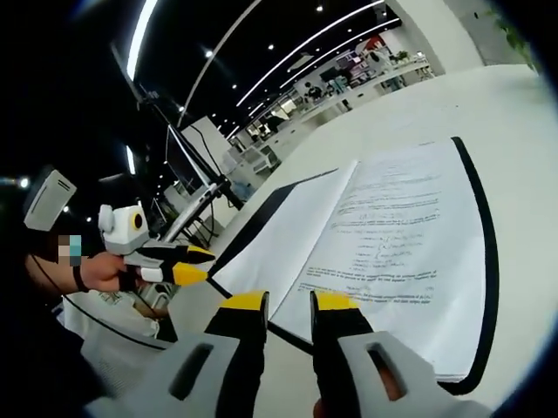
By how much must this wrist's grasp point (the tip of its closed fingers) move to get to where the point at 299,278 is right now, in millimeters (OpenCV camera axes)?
(11, 11, 71)

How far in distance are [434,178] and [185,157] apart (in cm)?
59.5

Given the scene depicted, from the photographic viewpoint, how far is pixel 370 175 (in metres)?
0.26

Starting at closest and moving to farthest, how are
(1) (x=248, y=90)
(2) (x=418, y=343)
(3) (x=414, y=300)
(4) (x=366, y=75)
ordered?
(2) (x=418, y=343), (3) (x=414, y=300), (4) (x=366, y=75), (1) (x=248, y=90)

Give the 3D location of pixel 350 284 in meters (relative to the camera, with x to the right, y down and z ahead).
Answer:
(0.057, 0.063, 0.147)

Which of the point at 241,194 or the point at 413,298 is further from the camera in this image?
the point at 241,194

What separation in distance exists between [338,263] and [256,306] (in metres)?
0.11

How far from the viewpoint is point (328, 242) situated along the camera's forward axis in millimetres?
212

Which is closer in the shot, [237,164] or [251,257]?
[251,257]

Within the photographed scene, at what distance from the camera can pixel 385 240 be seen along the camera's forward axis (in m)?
0.16

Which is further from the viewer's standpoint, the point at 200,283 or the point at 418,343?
the point at 200,283

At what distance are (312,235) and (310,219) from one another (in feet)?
0.13

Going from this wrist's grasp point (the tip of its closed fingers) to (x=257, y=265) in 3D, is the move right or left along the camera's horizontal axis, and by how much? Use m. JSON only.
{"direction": "left", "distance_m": 0.048}

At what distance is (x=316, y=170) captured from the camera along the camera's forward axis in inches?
18.09

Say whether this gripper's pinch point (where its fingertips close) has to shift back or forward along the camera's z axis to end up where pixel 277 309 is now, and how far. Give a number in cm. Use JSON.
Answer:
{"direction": "forward", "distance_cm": 5.3}

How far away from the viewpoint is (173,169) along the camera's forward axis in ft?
2.27

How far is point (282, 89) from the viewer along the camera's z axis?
494.5cm

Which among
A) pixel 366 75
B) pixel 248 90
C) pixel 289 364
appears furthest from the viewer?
pixel 248 90

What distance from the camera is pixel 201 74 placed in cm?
240.6

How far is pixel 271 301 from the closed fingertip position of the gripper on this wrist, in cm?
8.2

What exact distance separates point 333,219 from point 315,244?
0.139ft

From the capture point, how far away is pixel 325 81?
436.5cm

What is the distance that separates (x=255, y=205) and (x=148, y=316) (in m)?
0.86

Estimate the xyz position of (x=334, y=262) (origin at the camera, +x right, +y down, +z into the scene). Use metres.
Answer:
(0.050, 0.051, 0.181)

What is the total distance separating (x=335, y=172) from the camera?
0.36 m

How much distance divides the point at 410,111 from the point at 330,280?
1.659 feet

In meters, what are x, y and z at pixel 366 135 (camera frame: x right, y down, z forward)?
(0.214, -0.206, 0.425)
